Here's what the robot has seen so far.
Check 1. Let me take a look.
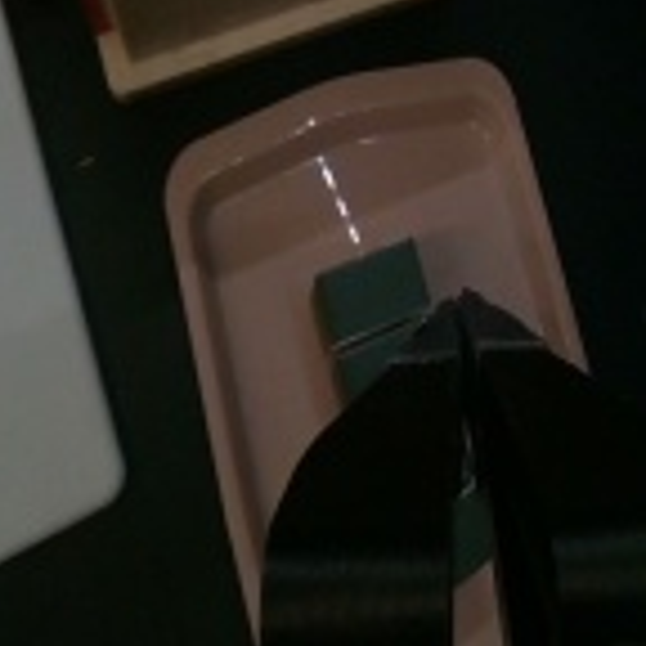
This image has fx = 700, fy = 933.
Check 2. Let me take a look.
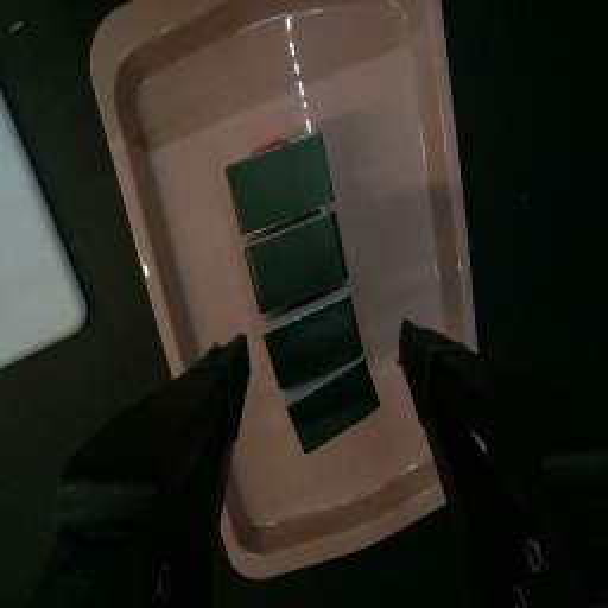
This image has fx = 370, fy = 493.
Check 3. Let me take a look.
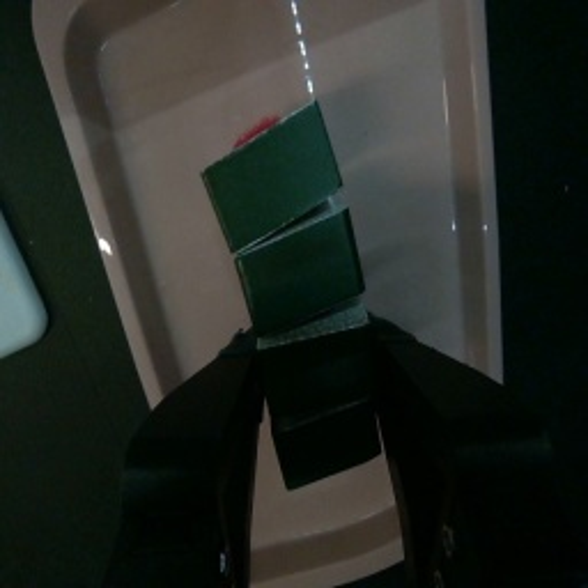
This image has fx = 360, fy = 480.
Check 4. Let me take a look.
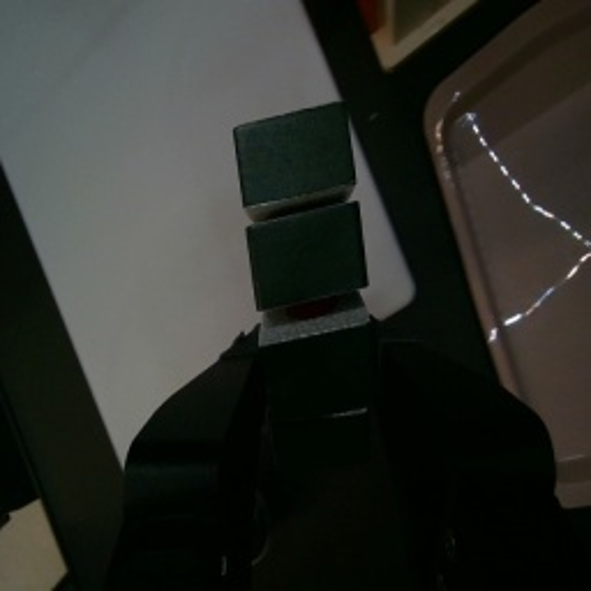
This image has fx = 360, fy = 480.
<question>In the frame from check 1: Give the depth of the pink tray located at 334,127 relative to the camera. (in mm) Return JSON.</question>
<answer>{"result_mm": 292}</answer>
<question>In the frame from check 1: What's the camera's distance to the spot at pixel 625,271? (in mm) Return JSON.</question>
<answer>{"result_mm": 305}</answer>
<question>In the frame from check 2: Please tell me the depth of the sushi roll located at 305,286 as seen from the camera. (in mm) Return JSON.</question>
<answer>{"result_mm": 154}</answer>
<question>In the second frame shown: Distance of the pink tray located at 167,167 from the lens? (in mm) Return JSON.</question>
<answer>{"result_mm": 173}</answer>
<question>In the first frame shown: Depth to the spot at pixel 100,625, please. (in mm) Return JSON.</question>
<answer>{"result_mm": 271}</answer>
